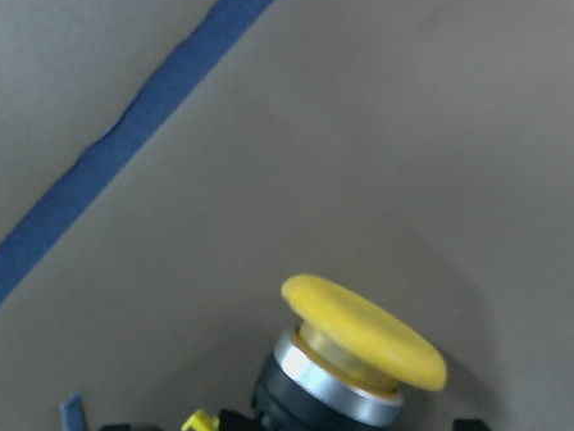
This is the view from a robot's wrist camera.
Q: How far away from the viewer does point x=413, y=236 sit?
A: 151 mm.
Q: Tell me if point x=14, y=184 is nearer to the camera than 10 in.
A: Yep.
